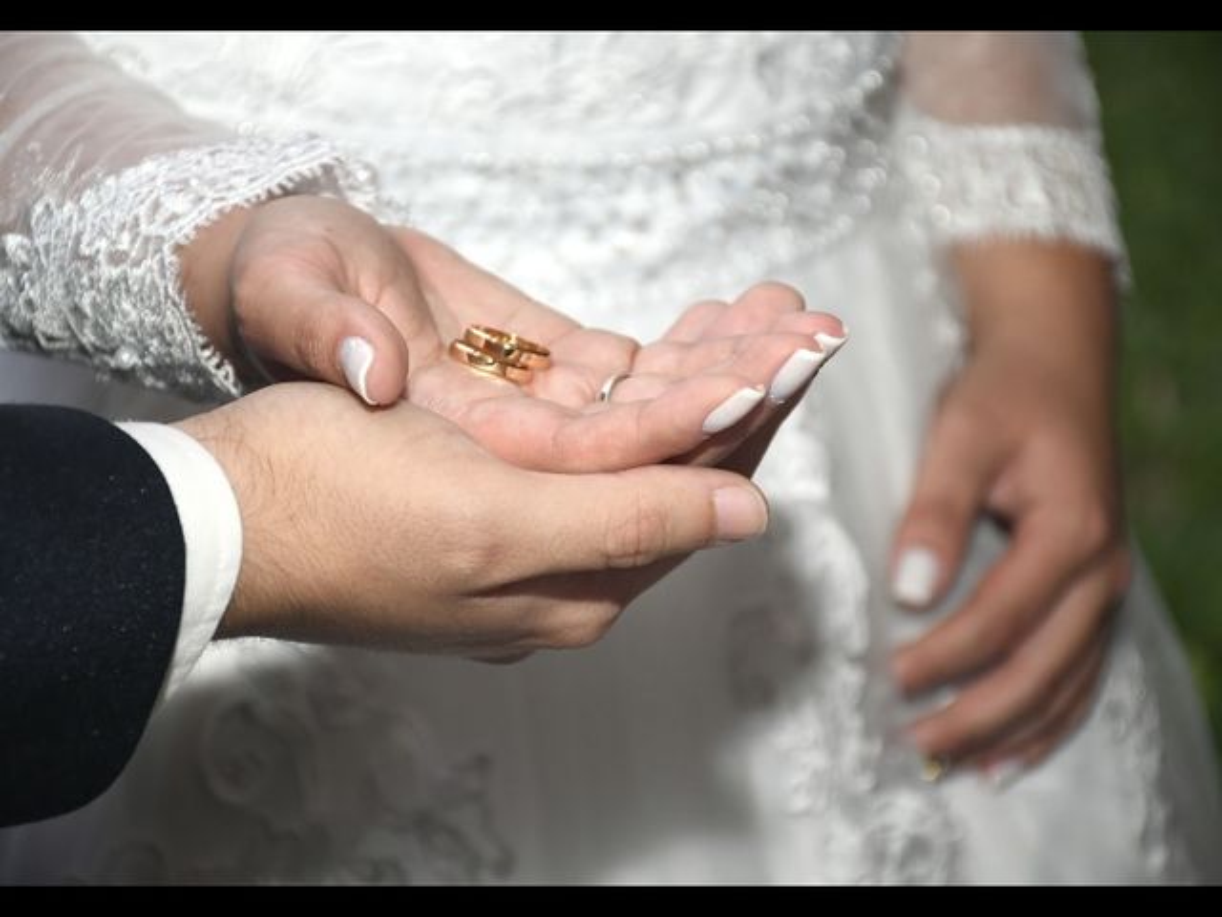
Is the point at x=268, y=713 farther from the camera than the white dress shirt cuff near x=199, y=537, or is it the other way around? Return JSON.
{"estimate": "point at x=268, y=713"}
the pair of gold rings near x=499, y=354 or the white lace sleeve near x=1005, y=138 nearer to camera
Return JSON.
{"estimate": "pair of gold rings"}
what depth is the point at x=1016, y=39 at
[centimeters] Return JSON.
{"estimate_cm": 87.9}
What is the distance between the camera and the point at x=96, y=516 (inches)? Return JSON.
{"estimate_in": 22.8}
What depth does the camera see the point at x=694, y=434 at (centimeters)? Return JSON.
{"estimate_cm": 60.9}
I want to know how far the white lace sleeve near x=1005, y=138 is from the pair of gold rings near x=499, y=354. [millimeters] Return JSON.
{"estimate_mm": 292}
